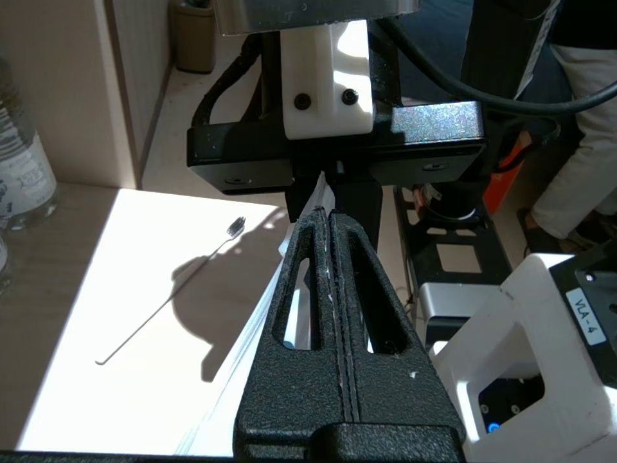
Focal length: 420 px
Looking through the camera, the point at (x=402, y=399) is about 8 cm away.
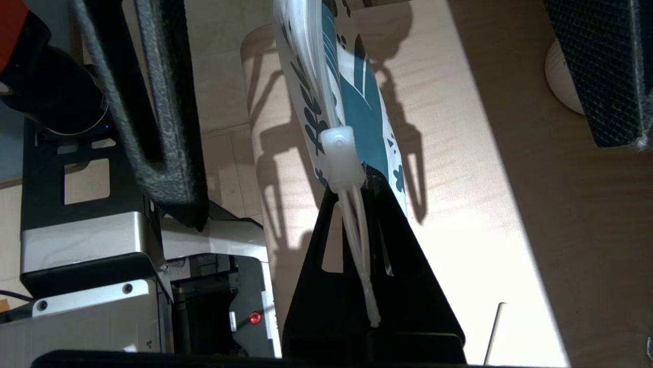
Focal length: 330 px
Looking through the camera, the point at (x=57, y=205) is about 41 cm away.
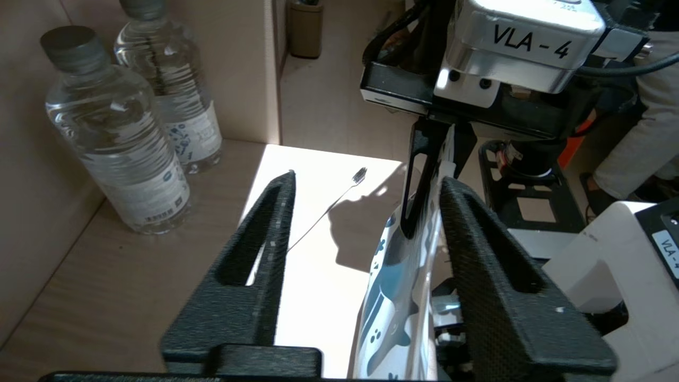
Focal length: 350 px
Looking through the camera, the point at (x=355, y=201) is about 40 cm away.
